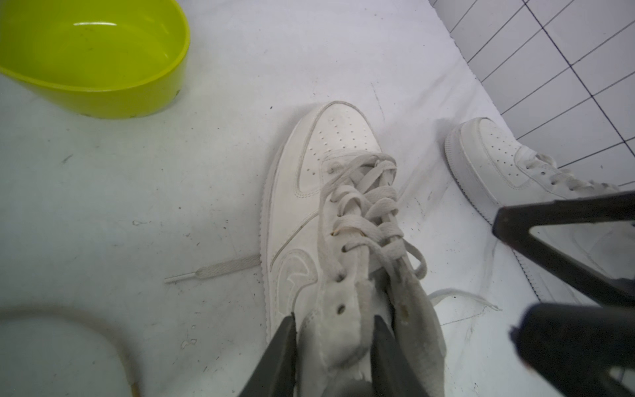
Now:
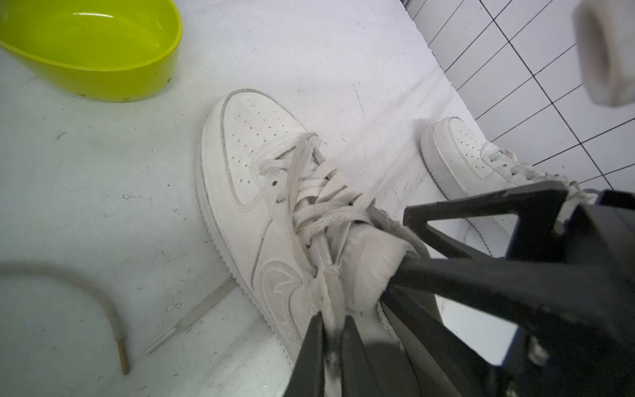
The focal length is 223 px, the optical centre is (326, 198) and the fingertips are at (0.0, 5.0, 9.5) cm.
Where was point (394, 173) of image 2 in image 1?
[417, 181]
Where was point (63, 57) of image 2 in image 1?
[67, 78]
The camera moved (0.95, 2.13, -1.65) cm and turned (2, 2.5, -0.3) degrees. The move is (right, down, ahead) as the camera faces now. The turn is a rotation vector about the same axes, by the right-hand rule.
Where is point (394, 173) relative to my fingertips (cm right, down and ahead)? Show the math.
Same point in image 1: (417, 181)
Lens distortion: small
Corrected for the turn = (417, 181) rotated by (-2, -2.5, 0.3) degrees = (406, 189)
Disparity in y = 189 - 173 = 16 px
Pixels from centre = 189 - 198 = -9 px
Depth = (focal length * move down - pixels from centre * move ahead) / disparity = (223 * 2.13 - (-9) * (-1.65)) / 16 = (474.99 - 14.85) / 16 = 460.14 / 16 = 28.8 cm
Right of the camera ~ 8.7 cm
Down from the camera ~ -3.1 cm
Offset = (right, down, depth) - fingertips = (8.7, -3.1, 28.8) - (0.0, 5.0, 9.5) = (8.7, -8.1, 19.3) cm
If I closed now, would that point be between the fingertips? no
